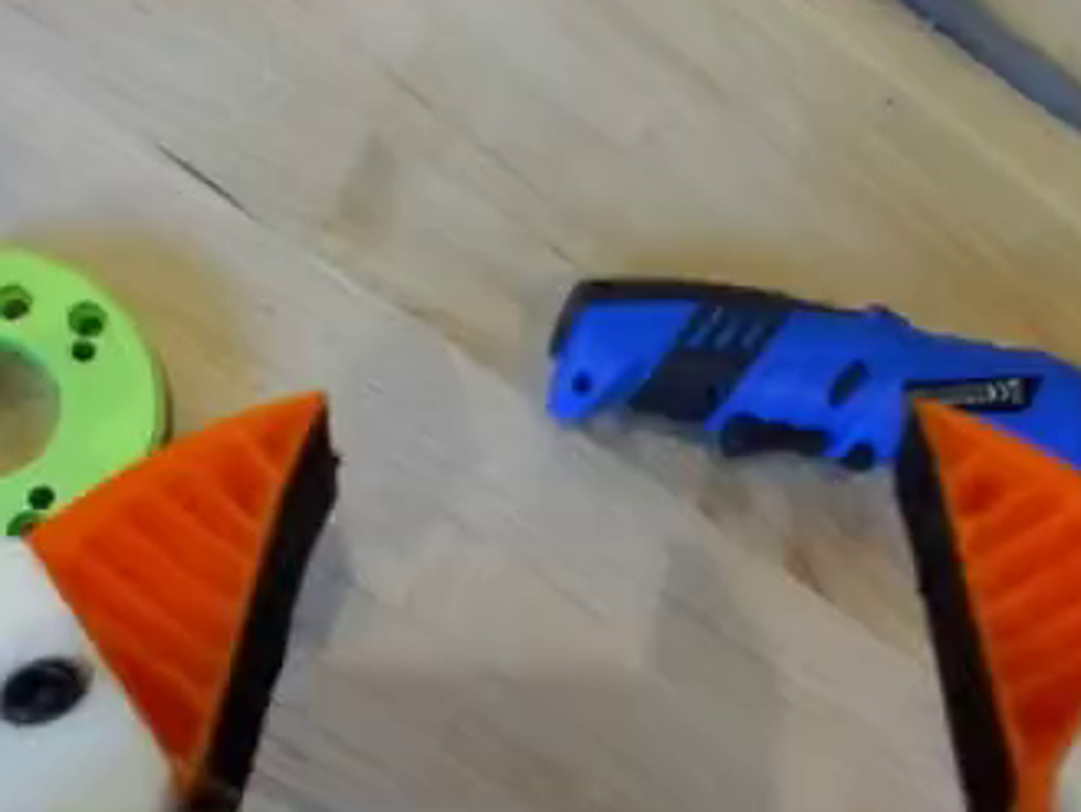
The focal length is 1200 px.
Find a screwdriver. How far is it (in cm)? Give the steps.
Position in the image: (786, 376)
Endpoints: (841, 469), (860, 309)
Apparent span = sqrt((860 - 841)^2 + (469 - 309)^2) = 161 px
Actual span ≈ 4.9 cm
Distance from the camera = focal length * actual span / apparent span = 1200 * 4.9 / 161 = 36.5 cm
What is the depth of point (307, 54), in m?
0.381
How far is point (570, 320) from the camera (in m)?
0.351
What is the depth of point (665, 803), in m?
0.360
